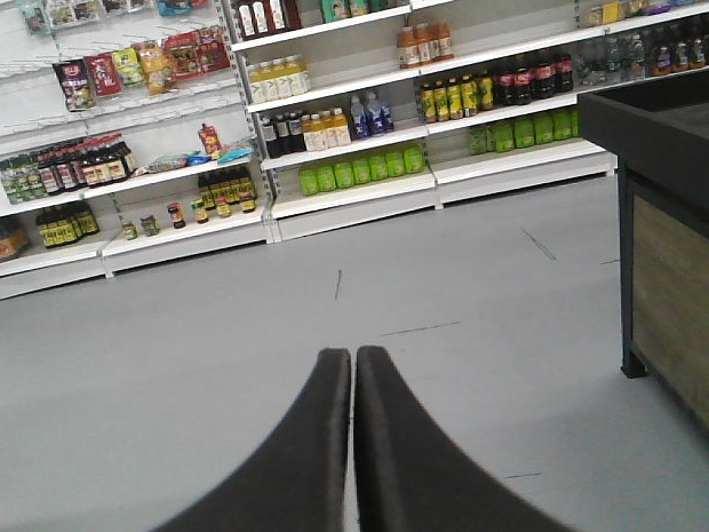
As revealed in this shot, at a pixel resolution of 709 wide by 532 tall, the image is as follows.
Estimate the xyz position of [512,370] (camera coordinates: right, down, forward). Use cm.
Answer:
(45.1, 29.8, 164.2)

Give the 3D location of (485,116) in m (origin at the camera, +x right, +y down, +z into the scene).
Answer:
(0.667, -0.767, 2.891)

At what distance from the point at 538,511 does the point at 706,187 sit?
3.231 ft

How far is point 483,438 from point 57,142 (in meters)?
2.90

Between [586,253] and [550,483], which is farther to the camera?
[586,253]

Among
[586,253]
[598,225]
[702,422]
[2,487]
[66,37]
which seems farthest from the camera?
[66,37]

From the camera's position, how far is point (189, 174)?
2.96 m

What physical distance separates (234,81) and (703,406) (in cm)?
269.7

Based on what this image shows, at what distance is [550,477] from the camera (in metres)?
1.27

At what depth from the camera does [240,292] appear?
2536mm

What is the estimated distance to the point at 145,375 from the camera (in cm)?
204.2

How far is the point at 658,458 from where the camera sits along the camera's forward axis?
49.75 inches

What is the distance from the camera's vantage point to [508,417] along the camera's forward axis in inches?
57.92

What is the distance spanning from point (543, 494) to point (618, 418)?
0.999 ft

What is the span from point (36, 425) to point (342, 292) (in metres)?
1.16

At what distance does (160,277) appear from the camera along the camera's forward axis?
292.3 centimetres

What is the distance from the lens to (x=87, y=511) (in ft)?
4.83

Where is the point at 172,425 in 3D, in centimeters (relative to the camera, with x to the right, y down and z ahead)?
(-55.2, 48.1, 173.5)

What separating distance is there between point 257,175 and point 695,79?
2.43 metres

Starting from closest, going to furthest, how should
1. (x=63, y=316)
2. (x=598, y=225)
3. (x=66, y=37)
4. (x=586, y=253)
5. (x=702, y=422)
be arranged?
(x=702, y=422) < (x=586, y=253) < (x=598, y=225) < (x=63, y=316) < (x=66, y=37)

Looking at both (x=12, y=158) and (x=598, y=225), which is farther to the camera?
(x=12, y=158)

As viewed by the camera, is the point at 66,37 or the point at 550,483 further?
the point at 66,37

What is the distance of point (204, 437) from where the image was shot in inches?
65.03
